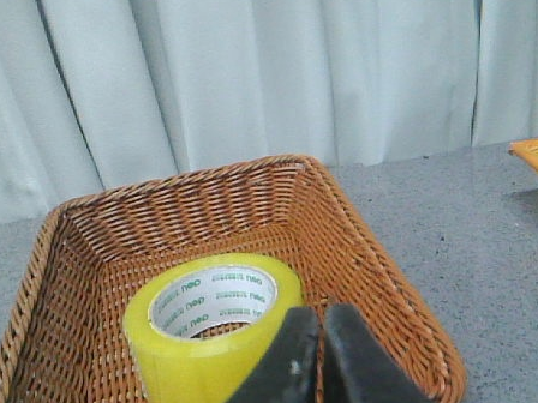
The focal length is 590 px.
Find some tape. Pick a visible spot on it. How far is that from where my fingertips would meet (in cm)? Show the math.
Where the fingertips would meet: pixel (313, 376), depth ~ 11.6 cm
Tape: pixel (187, 373), depth ~ 32.9 cm
Forward = object depth - fingertip depth = 32.9 - 11.6 = 21.3 cm
Right of the fingertips ~ -7.0 cm
Down from the fingertips ~ 5.9 cm
Total distance = sqrt(forward**2 + right**2 + down**2) = sqrt(21.3**2 + (-7.0)**2 + 5.9**2) = 23.2 cm
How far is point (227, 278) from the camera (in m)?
0.409
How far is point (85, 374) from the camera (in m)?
0.397
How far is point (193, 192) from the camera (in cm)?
54.2
